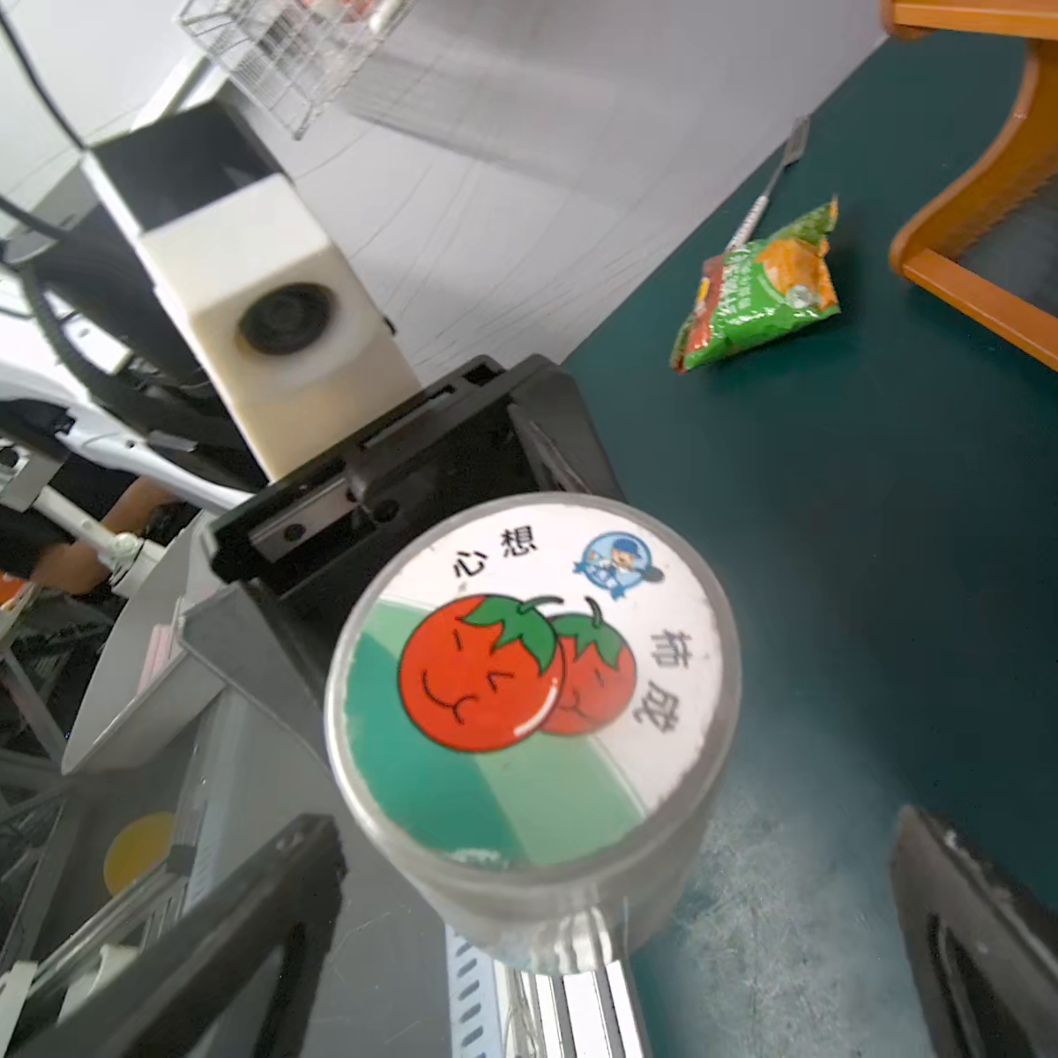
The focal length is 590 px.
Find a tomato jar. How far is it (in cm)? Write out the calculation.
Position in the image: (536, 655)
Edges: (332, 664), (717, 780)
Apparent size = √((717 − 332)² + (780 − 664)²) = 402 px
Actual size ≈ 6.7 cm
Depth = focal length × actual size / apparent size = 590 × 6.7 / 402 = 9.8 cm
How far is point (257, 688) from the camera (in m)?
0.13
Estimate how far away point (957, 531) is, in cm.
32.9
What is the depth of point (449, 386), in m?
0.18
